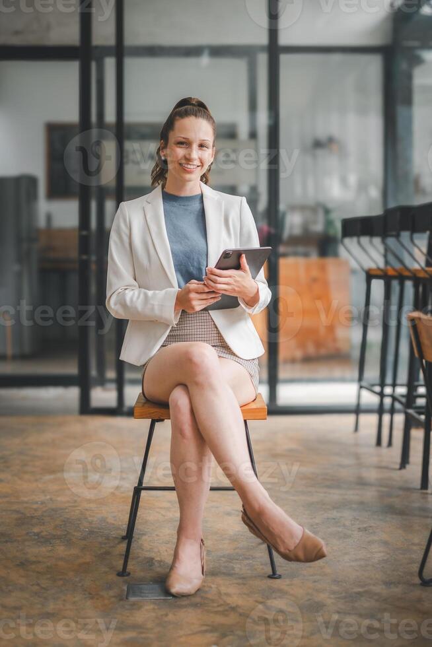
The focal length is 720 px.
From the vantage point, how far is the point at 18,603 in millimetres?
1879

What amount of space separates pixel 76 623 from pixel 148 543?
1.82 ft

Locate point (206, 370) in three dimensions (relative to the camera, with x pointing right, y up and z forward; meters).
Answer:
(-0.03, -0.13, 1.96)

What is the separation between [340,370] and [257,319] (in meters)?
0.63

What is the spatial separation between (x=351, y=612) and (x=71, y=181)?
4340 millimetres

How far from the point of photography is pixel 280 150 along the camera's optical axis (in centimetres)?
439

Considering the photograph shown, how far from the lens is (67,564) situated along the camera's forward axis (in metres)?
2.14

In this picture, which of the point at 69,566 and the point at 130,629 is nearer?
the point at 130,629

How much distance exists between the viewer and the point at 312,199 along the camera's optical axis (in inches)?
175

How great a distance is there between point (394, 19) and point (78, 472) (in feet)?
10.7

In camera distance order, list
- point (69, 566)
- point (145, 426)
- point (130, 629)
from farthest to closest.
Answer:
point (145, 426) → point (69, 566) → point (130, 629)

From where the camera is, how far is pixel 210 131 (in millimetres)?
2236

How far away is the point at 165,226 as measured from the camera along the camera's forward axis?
225 cm

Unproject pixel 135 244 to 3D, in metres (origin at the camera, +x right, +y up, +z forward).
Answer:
(-0.25, 0.24, 2.22)

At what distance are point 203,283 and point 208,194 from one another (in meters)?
0.41

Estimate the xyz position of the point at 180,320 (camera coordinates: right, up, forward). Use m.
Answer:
(-0.11, 0.01, 2.20)

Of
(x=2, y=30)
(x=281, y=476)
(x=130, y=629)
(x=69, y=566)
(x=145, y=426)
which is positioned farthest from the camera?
(x=2, y=30)

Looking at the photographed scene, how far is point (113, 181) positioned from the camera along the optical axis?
4391 millimetres

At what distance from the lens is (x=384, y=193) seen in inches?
176

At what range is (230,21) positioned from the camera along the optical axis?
4332mm

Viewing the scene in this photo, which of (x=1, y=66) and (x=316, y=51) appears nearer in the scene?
(x=316, y=51)

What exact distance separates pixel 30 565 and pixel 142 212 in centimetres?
111
